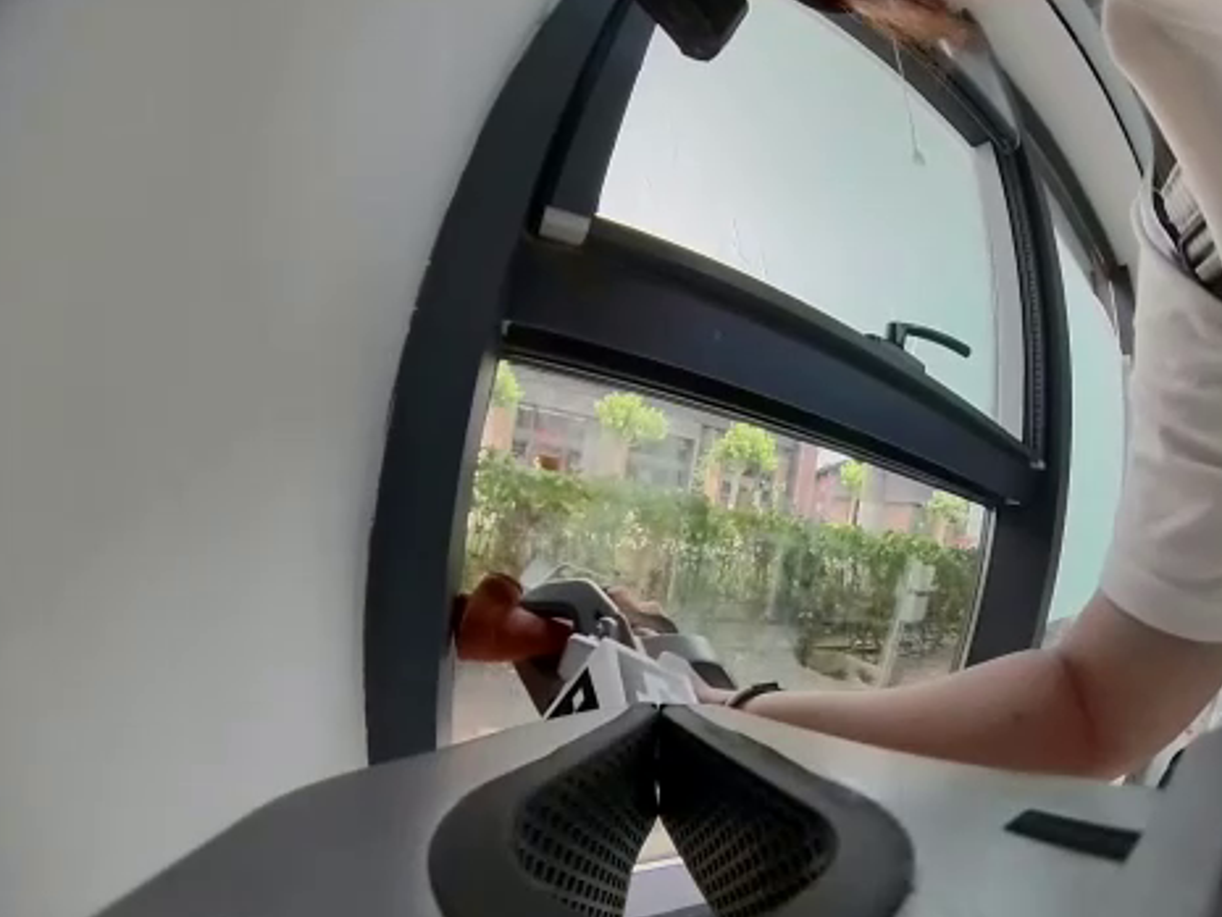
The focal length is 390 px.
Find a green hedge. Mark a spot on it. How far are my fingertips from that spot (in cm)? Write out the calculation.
Where the fingertips would meet: pixel (675, 698), depth: about 11.0 cm
Green hedge: pixel (684, 553), depth: about 42.7 cm
Forward = object depth - fingertip depth = 42.7 - 11.0 = 31.7 cm
Right of the fingertips: about 3.2 cm
Down from the fingertips: about -1.4 cm
Distance = sqrt(forward^2 + right^2 + down^2) = sqrt(31.7^2 + 3.2^2 + (-1.4)^2) = 31.9 cm
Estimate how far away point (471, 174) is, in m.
0.172
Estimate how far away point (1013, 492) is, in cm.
53.6
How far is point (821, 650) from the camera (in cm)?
52.9
